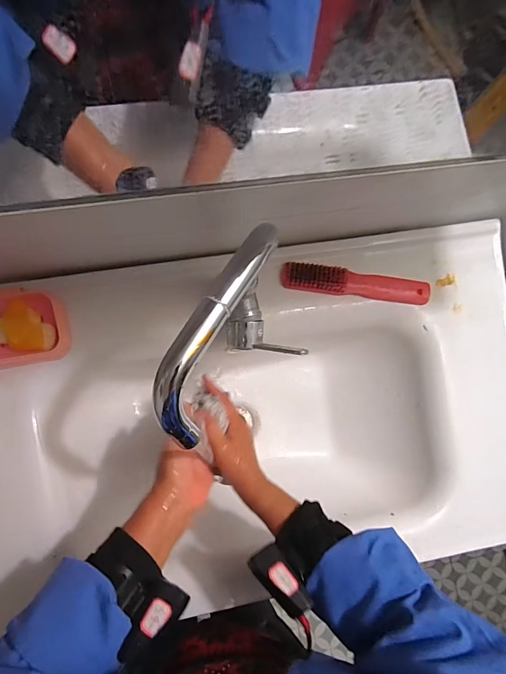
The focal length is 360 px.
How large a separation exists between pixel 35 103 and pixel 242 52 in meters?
0.220

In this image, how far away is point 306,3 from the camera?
426 mm

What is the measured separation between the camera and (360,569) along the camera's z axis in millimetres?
312

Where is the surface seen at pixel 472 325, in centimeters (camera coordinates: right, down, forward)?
(31.0, 0.0, 57.8)

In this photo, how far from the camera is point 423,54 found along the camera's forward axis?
1.620 m

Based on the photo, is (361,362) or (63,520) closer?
(63,520)

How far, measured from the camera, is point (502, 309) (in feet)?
1.917

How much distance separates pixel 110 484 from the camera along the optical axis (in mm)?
492

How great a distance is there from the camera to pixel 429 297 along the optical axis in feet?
1.857

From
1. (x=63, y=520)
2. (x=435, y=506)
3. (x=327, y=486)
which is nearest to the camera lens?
(x=63, y=520)

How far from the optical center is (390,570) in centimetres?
30.1

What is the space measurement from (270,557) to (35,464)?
0.323 m

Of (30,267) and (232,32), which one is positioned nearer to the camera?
(232,32)

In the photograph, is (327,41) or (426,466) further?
(327,41)

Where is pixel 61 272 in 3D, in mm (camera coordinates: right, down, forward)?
(-269, -80, 505)

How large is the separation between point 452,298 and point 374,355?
0.126 meters

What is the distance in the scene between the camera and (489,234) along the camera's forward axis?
1.980 feet

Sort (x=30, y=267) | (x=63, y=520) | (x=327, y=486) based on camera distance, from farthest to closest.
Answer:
(x=327, y=486) → (x=30, y=267) → (x=63, y=520)

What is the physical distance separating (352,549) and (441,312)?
1.235ft

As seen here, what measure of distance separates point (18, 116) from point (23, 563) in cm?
49.4

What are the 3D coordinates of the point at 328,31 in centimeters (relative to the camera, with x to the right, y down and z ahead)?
(20.3, -86.2, 133.5)

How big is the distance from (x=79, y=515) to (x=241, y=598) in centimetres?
25.0

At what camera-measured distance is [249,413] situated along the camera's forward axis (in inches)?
24.50
